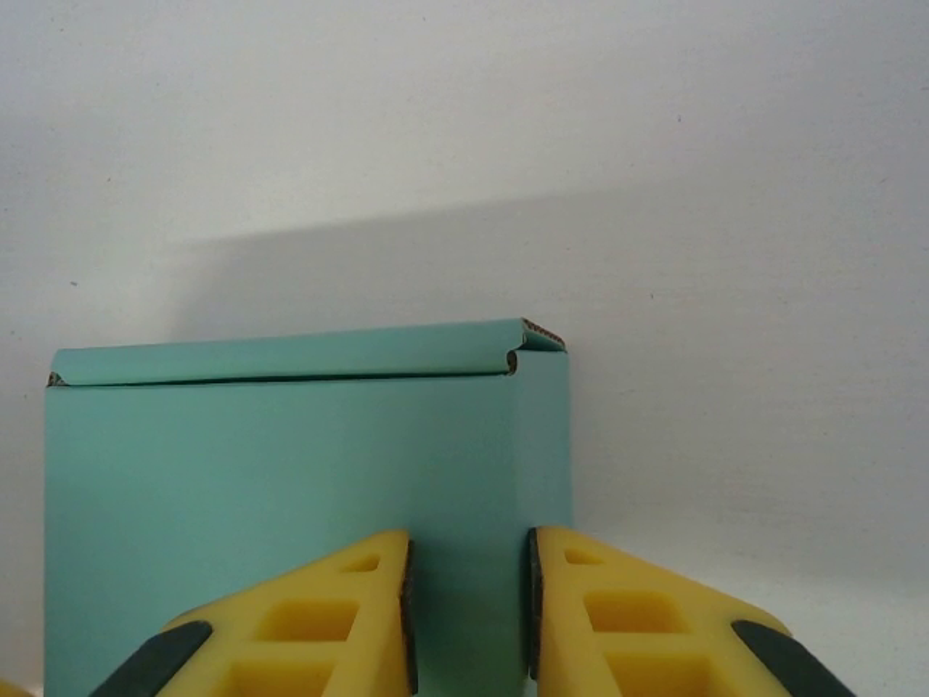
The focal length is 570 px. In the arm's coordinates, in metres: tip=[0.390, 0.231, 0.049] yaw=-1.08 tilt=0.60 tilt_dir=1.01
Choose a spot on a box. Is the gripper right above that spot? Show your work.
Box: at (218, 465)
Going straight down, the gripper lands at: (473, 563)
Offset right in the picture ≈ -0.046 m
Offset up in the picture ≈ 0.016 m
Picture right, in the arm's axes = (cos(yaw), sin(yaw)) = (cos(-1.08), sin(-1.08)) = (0.471, -0.882)
Picture up, in the arm's axes = (-sin(yaw), cos(yaw)) = (0.882, 0.471)
Move = offset right * picture right + offset up * picture up = -0.046 * (0.471, -0.882) + 0.016 * (0.882, 0.471) = (-0.008, 0.048) m
Target = tip + move = (0.390, 0.231) + (-0.008, 0.048) = (0.382, 0.279) m
Length of the move = sqrt((-0.008)^2 + 0.048^2) = 0.049 m
Lined up (within 0.02 m)? 0.049 >= 0.02, so no
